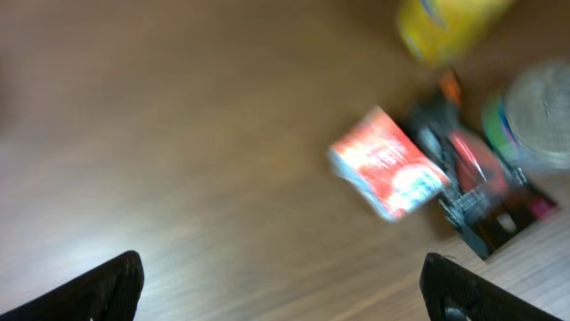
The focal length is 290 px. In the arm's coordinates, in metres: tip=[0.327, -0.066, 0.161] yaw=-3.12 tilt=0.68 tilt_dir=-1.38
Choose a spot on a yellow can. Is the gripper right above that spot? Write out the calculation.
Yellow can: at (442, 25)
Going straight down, the gripper lands at: (307, 243)
Offset right in the picture ≈ 0.114 m
Offset up in the picture ≈ 0.174 m
Picture right, in the arm's axes = (cos(yaw), sin(yaw)) = (cos(-3.12), sin(-3.12)) = (-1.000, -0.022)
Picture up, in the arm's axes = (-sin(yaw), cos(yaw)) = (0.022, -1.000)
Move = offset right * picture right + offset up * picture up = 0.114 * (-1.000, -0.022) + 0.174 * (0.022, -1.000) = (-0.110, -0.177) m
Goal = tip + move = (0.327, -0.066) + (-0.110, -0.177) = (0.217, -0.243) m
Length of the move = sqrt((-0.110)^2 + (-0.177)^2) = 0.208 m
Lined up (within 0.02 m)? 0.208 >= 0.02, so no
